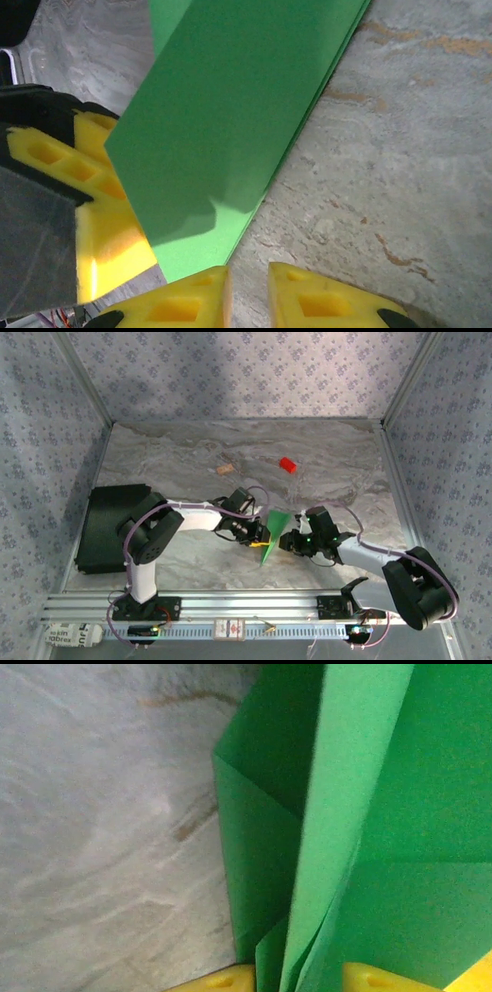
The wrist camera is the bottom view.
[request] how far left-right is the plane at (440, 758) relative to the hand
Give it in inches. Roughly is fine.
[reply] 1 in right
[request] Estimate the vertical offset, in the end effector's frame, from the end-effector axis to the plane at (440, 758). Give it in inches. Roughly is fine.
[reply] 2 in up
